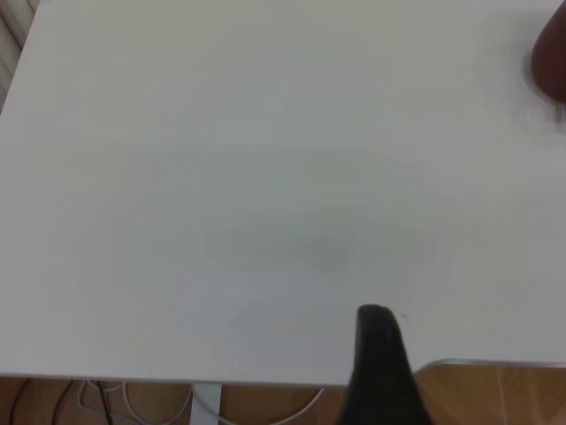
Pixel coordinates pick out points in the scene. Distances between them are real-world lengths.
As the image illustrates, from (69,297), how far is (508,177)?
41.5cm

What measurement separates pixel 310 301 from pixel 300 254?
0.147 ft

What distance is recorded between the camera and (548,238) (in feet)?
1.61

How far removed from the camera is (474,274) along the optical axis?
0.48 m

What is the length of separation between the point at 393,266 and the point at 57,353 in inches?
11.51

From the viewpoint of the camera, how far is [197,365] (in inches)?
17.47

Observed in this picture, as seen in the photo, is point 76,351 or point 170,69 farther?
point 170,69

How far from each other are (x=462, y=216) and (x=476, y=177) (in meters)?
0.05

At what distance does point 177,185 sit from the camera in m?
0.52

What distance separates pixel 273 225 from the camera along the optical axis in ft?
1.64

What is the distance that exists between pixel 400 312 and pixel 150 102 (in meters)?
0.33

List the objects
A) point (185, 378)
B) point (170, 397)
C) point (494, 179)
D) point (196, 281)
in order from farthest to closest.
point (170, 397), point (494, 179), point (196, 281), point (185, 378)

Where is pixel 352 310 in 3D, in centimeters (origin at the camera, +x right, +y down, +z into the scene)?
(5.4, 7.8, 45.9)

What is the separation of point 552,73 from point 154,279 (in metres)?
0.43

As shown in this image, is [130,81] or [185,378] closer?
[185,378]

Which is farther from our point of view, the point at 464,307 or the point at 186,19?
the point at 186,19

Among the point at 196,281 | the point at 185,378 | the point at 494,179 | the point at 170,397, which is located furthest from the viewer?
the point at 170,397

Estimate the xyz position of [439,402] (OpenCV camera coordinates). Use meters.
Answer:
(0.270, 0.331, 0.984)

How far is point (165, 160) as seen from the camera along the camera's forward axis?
532mm

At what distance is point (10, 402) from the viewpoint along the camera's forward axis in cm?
104.5

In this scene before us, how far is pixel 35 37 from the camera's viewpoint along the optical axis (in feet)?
1.98

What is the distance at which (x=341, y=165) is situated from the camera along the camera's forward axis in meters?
0.53

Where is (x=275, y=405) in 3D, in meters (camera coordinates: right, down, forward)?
(-0.025, 0.344, 1.006)
